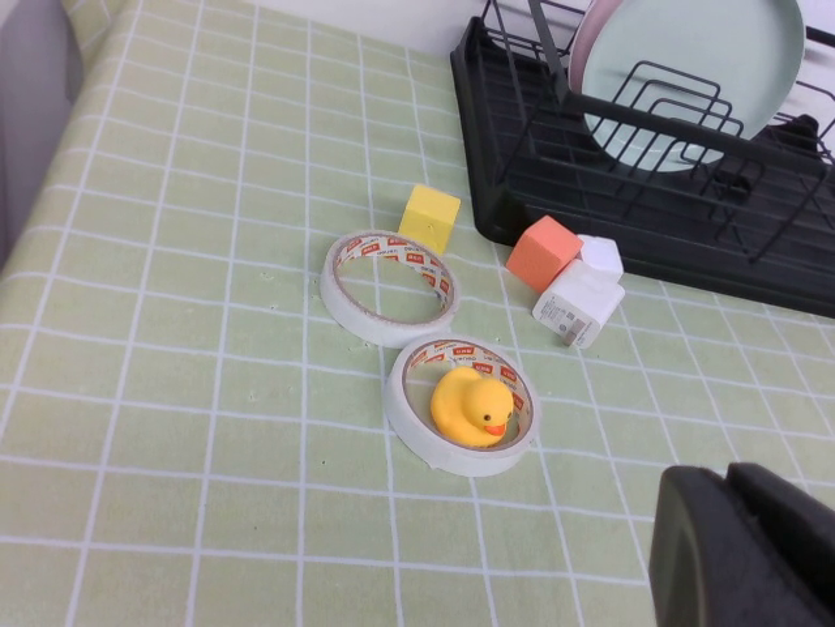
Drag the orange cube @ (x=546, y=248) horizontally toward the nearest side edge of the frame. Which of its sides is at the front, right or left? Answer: right
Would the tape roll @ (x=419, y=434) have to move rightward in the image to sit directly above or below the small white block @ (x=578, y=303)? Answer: yes
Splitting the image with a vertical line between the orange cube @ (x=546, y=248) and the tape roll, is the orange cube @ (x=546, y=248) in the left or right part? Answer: right
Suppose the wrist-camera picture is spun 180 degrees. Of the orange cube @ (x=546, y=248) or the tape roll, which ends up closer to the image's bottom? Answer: the orange cube
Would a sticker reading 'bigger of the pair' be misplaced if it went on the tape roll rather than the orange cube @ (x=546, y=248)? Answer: no
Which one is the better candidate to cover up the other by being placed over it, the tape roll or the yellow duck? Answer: the tape roll
